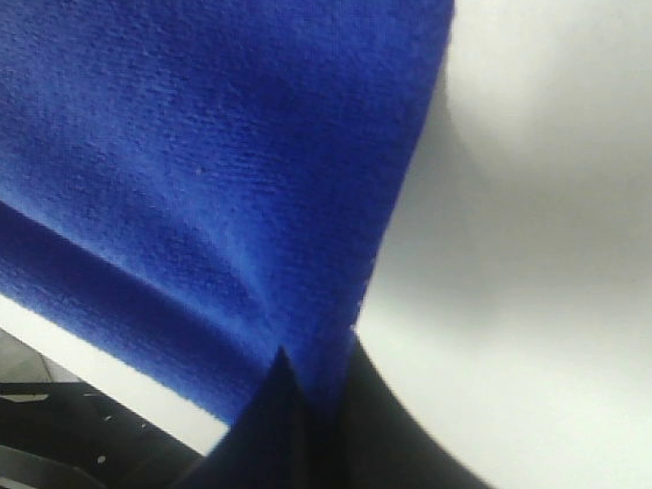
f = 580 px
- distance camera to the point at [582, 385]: 4.8 inches
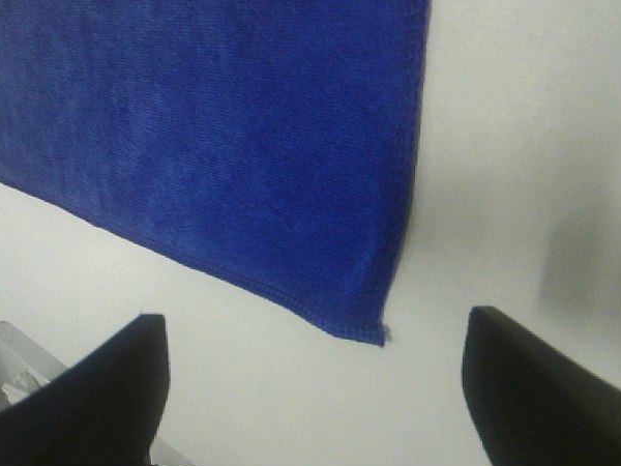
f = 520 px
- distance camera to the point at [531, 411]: 3.6 inches
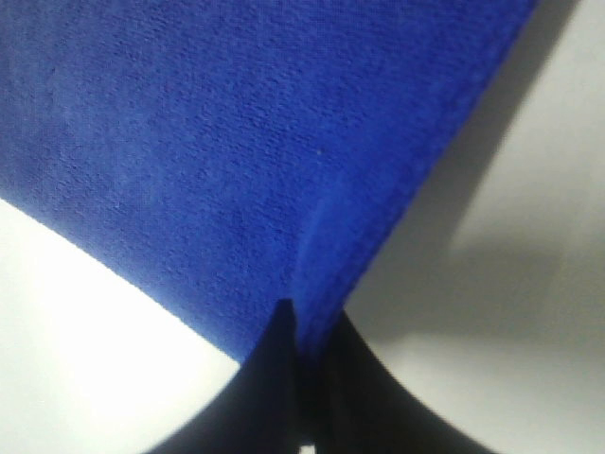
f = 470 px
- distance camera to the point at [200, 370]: 6.6 inches
